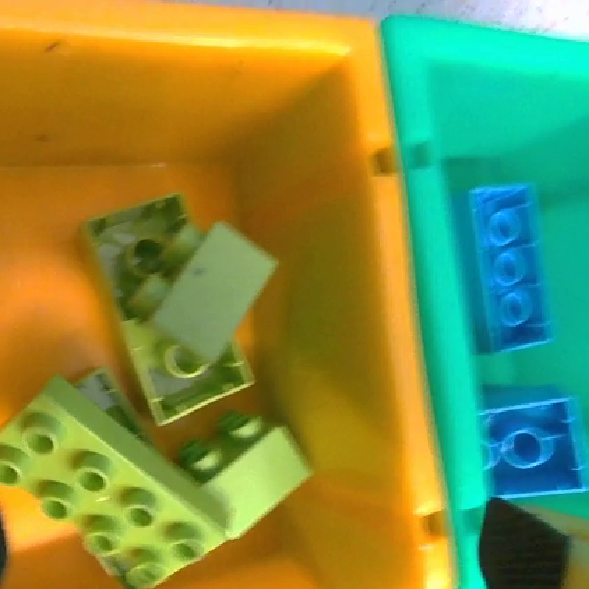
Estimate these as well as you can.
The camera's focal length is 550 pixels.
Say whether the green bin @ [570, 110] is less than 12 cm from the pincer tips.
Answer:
No
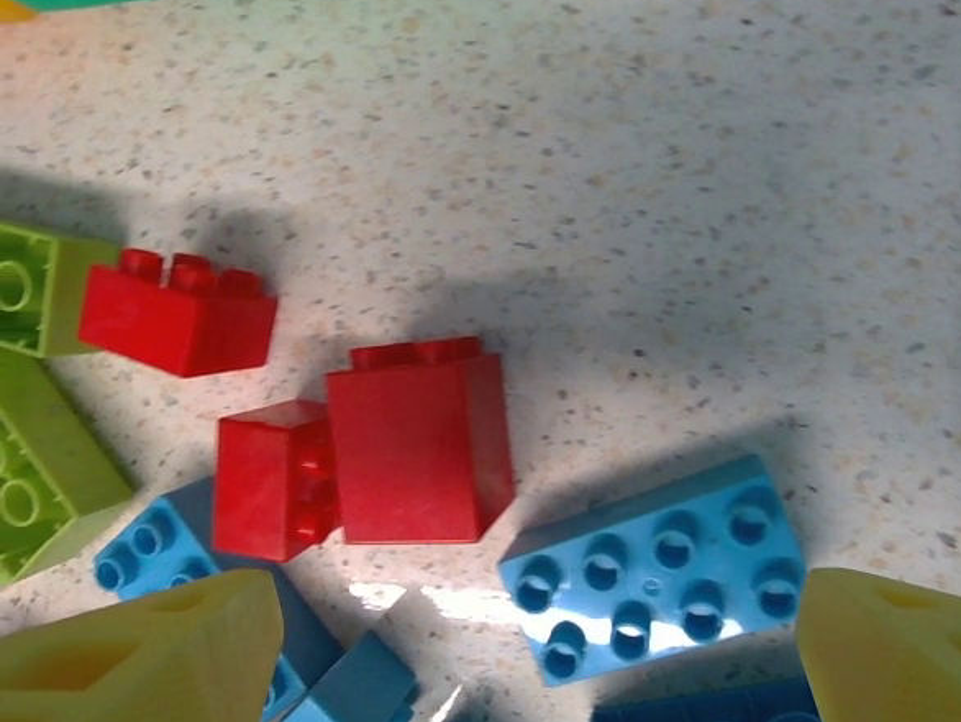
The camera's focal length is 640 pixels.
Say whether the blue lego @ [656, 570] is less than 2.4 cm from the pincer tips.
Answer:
No
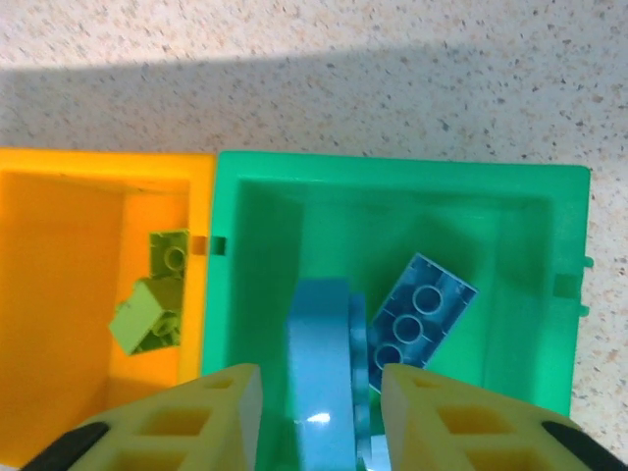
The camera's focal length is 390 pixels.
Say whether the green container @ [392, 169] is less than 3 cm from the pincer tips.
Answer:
No
